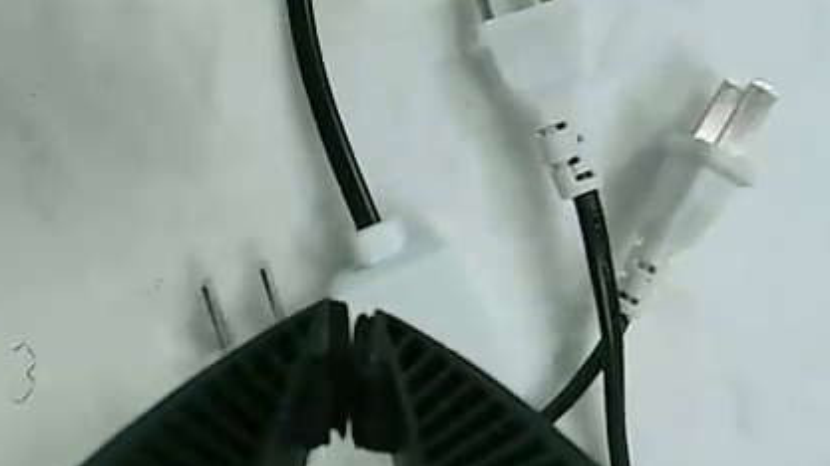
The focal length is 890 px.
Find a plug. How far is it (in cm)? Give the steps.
Position in the image: (707, 166)
Edge pixels: (625, 259), (773, 90)
Size in pixels = √((773 − 625)² + (259 − 90)²) = 225 px
Real size ≈ 4.8 cm
Distance from the camera = focal length × real size / size in pixels = 890 × 4.8 / 225 = 19.0 cm
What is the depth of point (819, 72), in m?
0.20
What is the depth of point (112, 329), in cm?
19.5
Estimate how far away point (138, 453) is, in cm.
9.9
